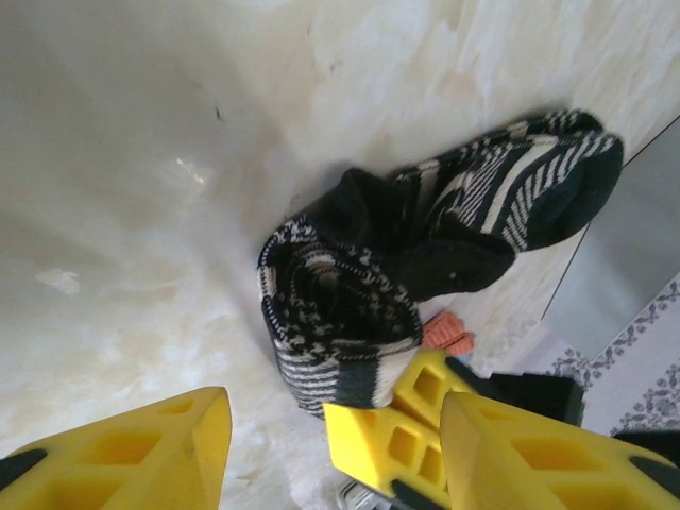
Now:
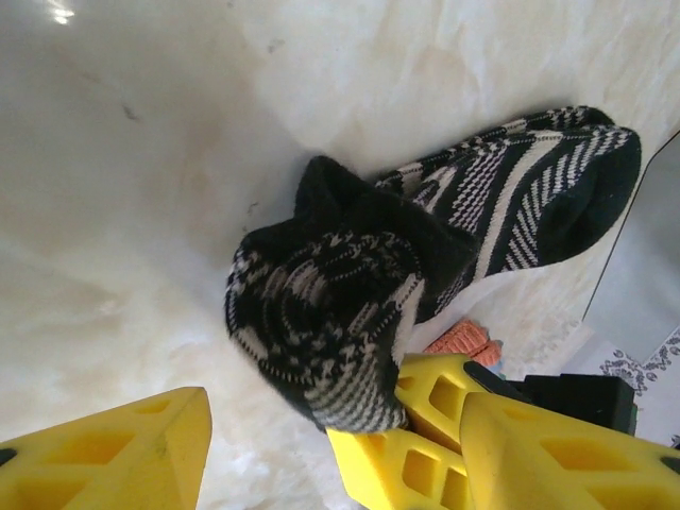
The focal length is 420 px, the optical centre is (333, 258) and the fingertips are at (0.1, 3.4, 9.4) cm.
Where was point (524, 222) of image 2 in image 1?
[517, 212]
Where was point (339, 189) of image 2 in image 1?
[368, 194]
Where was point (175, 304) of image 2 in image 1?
[219, 279]
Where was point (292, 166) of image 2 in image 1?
[332, 165]
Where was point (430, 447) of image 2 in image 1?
[414, 426]
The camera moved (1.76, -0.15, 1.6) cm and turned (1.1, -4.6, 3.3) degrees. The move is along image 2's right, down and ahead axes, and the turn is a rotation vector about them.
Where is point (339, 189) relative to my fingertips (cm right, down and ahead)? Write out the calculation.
Same point in image 1: (368, 194)
Lens distortion: small
Without the rotation = (368, 194) rotated by (-1.1, 4.6, -3.3) degrees = (399, 199)
Shift in x = 399 - 339 = 60 px
Pixels from centre = 399 - 333 = 66 px
Depth = (focal length * move right - pixels from centre * move ahead) / shift = (420 * 1.76 - 66 * 1.6) / 60 = (739.2 - 105.6) / 60 = 633.6 / 60 = 10.6 cm
Right of the camera = (x - centre x) * depth / focal length = (339 - 333) * 10.6 / 420 = 0.2 cm
Down from the camera = (y - centre y) * depth / focal length = (189 - 258) * 10.6 / 420 = -1.7 cm
From the fingertips = (right, down, depth) - fingertips = (0.2, -1.7, 10.6) - (0.1, 3.4, 9.4) = (0.1, -5.1, 1.2) cm
Between the fingers? no
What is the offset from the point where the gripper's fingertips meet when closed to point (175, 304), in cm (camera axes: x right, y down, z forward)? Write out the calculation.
Same point in image 1: (219, 279)
Lens distortion: small
Without the rotation = (219, 279) rotated by (-1.1, 4.6, -3.3) degrees = (256, 292)
Shift in x = 256 - 175 = 81 px
Pixels from centre = 256 - 333 = -77 px
Depth = (focal length * move right - pixels from centre * move ahead) / shift = (420 * 1.76 - (-77) * 1.6) / 81 = (739.2 - (-123.2)) / 81 = 862.4 / 81 = 10.6 cm
Right of the camera = (x - centre x) * depth / focal length = (175 - 333) * 10.6 / 420 = -4.0 cm
Down from the camera = (y - centre y) * depth / focal length = (304 - 258) * 10.6 / 420 = 1.2 cm
From the fingertips = (right, down, depth) - fingertips = (-4.0, 1.2, 10.6) - (0.1, 3.4, 9.4) = (-4.1, -2.2, 1.2) cm
Between the fingers? no
